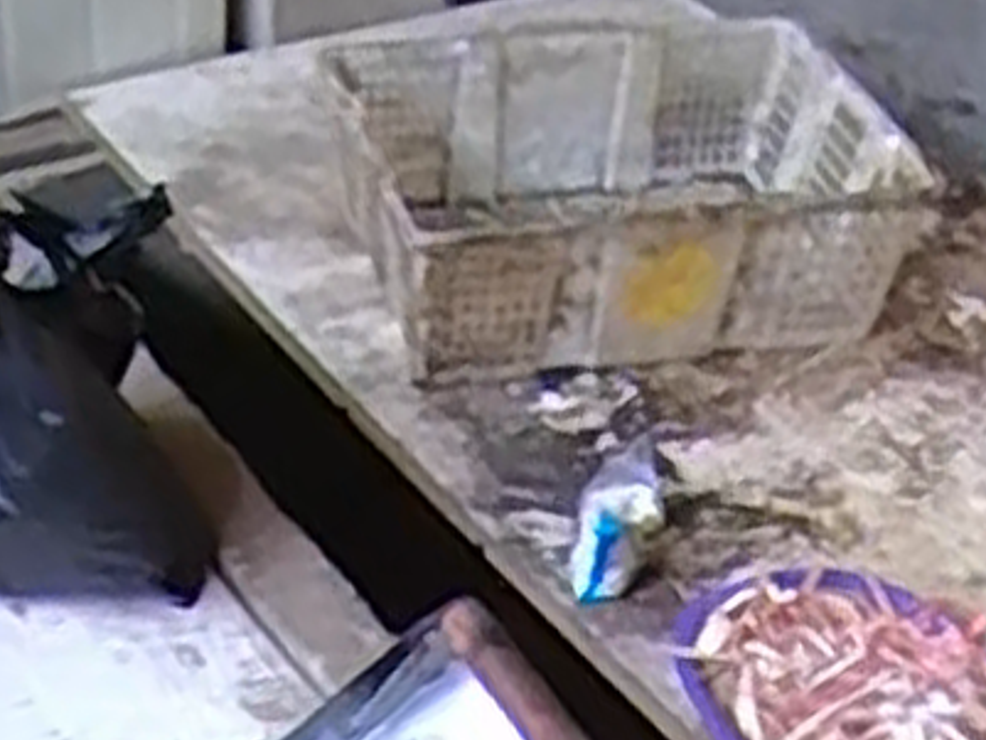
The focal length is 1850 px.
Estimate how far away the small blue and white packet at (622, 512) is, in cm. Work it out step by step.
Edge pixels: (654, 448), (576, 601)
True size: about 12.8 cm
Size in pixels = sqrt((654 - 576)^2 + (601 - 448)^2) = 172 px
Distance = focal length * true size / size in pixels = 1850 * 12.8 / 172 = 137.7 cm
